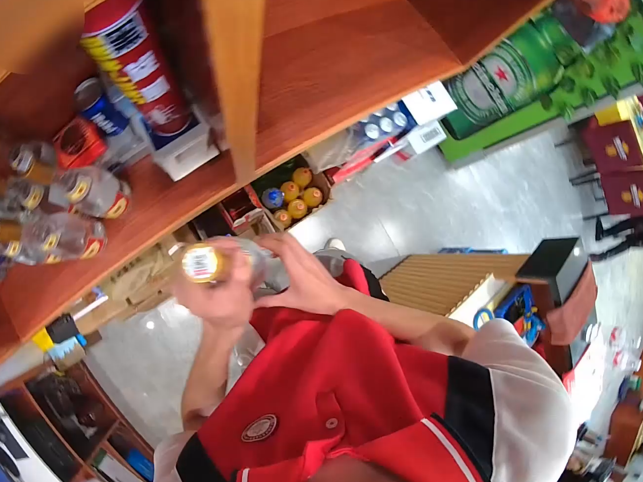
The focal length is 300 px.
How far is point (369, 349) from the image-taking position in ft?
1.060

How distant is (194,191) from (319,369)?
35.1 cm

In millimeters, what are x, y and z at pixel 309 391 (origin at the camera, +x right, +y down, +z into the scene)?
(-10, 162, 296)

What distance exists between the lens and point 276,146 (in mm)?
540

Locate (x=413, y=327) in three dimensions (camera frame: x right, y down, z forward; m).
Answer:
(0.143, 0.133, 0.442)

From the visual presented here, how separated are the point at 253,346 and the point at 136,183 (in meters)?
0.373

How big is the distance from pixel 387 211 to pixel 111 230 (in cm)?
151.2

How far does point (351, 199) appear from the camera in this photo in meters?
1.721

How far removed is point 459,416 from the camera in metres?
0.198

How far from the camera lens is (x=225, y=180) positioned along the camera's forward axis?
0.487m

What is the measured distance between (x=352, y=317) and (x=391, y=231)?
1350 millimetres

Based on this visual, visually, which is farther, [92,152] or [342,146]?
[342,146]

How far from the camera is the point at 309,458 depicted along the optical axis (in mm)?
185

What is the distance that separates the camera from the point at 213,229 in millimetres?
1201

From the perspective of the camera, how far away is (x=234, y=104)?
0.231 m

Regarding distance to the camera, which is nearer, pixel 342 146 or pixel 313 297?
pixel 313 297

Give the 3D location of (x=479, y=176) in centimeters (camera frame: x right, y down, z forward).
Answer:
(110.5, -43.6, 186.7)

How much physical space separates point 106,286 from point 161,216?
403 millimetres

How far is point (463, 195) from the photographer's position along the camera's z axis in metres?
1.812

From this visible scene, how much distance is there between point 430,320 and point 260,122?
455 millimetres
